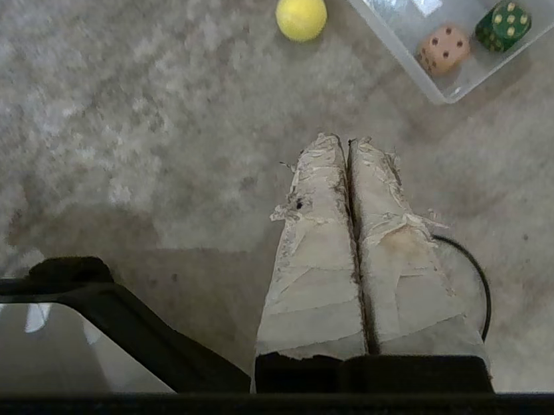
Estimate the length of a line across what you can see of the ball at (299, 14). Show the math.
Real size ≈ 6.5 cm
Edge pixels: (276, 14), (326, 14)
Apparent size = 326 − 276 = 50 px
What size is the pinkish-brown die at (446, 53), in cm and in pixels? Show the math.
Real size ≈ 5.1 cm
Edge pixels: (431, 33), (456, 65)
Apparent size = √((456 − 431)² + (65 − 33)²) = 41 px
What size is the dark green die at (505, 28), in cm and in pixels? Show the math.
Real size ≈ 5.0 cm
Edge pixels: (489, 11), (517, 40)
Apparent size = √((517 − 489)² + (40 − 11)²) = 40 px
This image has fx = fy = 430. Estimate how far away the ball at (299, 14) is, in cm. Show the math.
Distance from the camera = focal length × real size / apparent size = 430 × 6.5 / 50 = 55.9 cm
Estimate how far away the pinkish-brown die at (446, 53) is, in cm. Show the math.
Distance from the camera = focal length × real size / apparent size = 430 × 5.1 / 41 = 53.5 cm
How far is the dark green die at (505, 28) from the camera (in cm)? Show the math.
Distance from the camera = focal length × real size / apparent size = 430 × 5.0 / 40 = 53.8 cm
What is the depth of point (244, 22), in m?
0.599
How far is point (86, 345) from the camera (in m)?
0.343
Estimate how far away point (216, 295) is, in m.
0.594
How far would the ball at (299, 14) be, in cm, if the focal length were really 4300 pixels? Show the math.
Distance from the camera = focal length × real size / apparent size = 4300 × 6.5 / 50 = 559.0 cm
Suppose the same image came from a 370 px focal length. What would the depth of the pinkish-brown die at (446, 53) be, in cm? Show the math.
Distance from the camera = focal length × real size / apparent size = 370 × 5.1 / 41 = 46.0 cm
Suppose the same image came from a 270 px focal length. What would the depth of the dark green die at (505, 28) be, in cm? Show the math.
Distance from the camera = focal length × real size / apparent size = 270 × 5.0 / 40 = 33.8 cm
